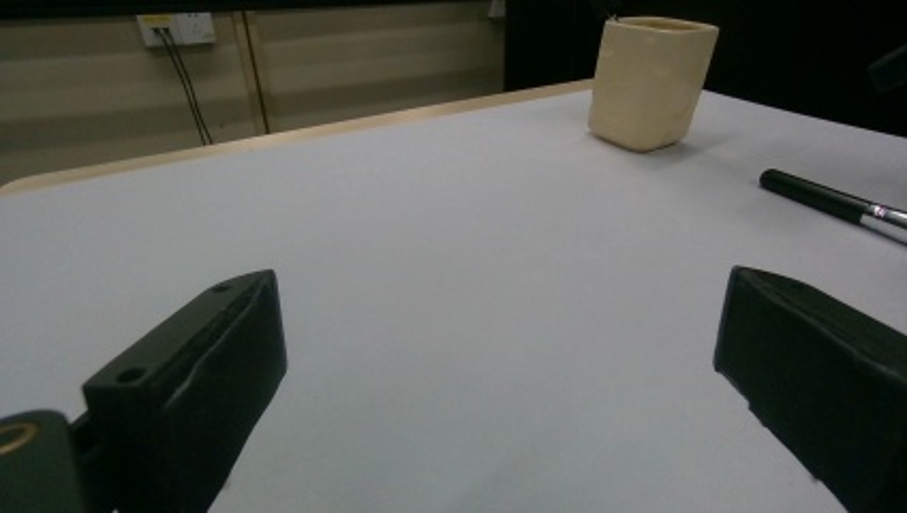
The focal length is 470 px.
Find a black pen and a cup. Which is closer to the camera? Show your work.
Black pen: at (848, 208), depth: about 34.1 cm
Cup: at (655, 48), depth: about 39.5 cm
Depths: 34.1 < 39.5
Answer: black pen
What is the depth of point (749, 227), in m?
0.336
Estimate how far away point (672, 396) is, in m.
0.207
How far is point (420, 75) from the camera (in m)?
1.691
